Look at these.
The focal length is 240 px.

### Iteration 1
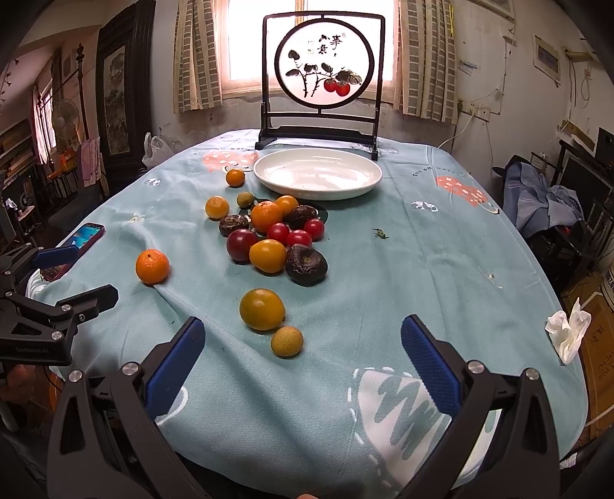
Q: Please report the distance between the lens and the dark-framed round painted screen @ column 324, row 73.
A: 0.535 m.

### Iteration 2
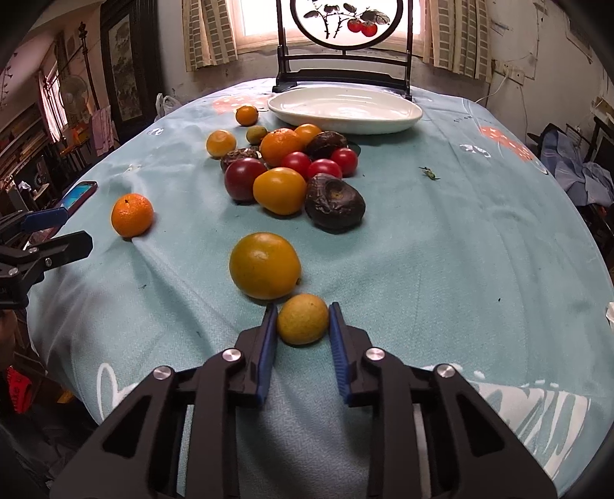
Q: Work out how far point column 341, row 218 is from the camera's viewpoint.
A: 0.161 m.
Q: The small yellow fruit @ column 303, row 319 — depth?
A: 0.107 m.
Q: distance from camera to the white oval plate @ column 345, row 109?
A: 0.367 m.

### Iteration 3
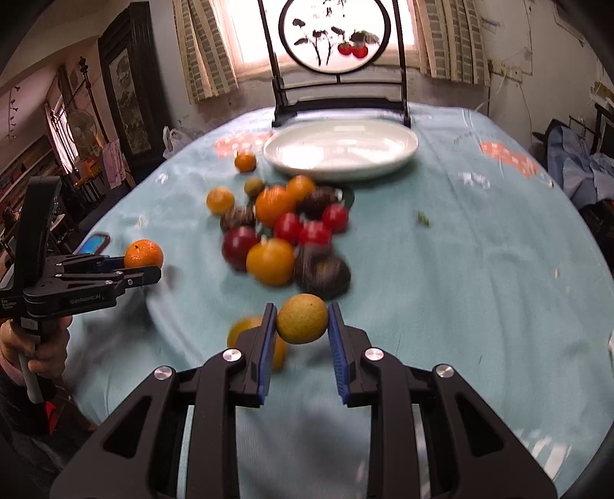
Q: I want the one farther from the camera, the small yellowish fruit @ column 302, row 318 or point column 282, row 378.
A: Point column 282, row 378.
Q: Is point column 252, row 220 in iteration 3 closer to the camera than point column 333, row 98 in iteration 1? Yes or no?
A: Yes.

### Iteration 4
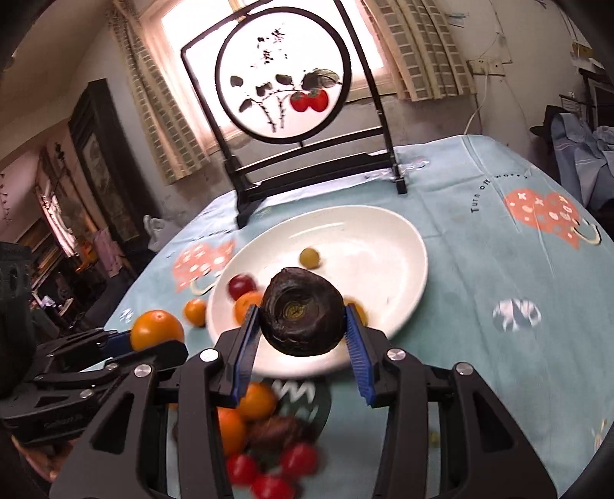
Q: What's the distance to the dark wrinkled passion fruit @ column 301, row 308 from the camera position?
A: 0.110 m.
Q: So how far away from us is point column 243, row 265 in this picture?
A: 0.331 m.
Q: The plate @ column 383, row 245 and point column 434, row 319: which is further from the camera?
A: The plate @ column 383, row 245.
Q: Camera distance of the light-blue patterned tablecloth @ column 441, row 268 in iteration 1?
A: 0.262 m.
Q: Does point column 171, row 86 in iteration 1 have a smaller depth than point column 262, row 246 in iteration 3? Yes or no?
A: No.
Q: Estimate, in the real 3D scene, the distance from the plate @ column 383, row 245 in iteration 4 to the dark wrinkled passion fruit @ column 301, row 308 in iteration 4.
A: 0.198 m.
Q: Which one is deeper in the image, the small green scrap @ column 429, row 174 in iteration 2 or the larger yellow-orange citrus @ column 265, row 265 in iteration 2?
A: The small green scrap.
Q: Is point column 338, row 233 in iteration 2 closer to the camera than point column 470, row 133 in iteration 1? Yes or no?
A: Yes.
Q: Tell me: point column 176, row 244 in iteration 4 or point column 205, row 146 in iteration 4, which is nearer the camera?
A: Point column 176, row 244 in iteration 4.
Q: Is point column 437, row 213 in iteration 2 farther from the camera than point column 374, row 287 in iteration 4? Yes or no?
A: No.
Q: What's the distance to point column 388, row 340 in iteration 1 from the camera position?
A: 0.193 m.
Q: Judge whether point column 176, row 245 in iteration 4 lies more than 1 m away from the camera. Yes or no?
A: No.
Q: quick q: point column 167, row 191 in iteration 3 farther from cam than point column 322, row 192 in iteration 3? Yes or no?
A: Yes.
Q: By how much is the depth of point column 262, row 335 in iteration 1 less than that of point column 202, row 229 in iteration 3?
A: 0.086 m.
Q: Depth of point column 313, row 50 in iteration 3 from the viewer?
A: 0.455 m.
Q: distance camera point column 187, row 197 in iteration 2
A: 0.218 m.
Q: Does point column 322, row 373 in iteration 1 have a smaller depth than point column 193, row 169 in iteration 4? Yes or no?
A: Yes.
